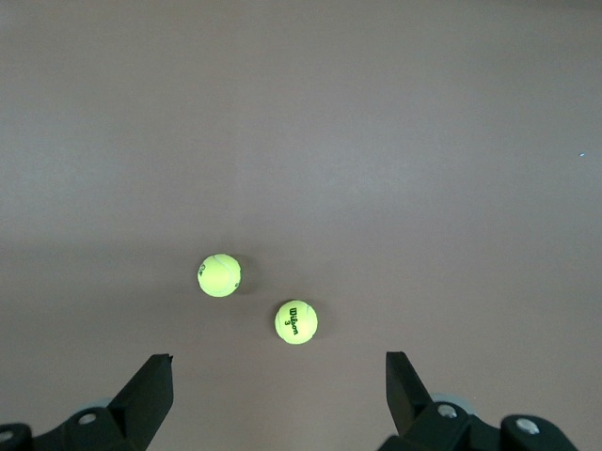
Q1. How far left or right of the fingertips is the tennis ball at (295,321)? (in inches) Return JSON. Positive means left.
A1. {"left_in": -0.1}

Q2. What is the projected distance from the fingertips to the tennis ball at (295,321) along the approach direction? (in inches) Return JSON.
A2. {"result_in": 15.2}

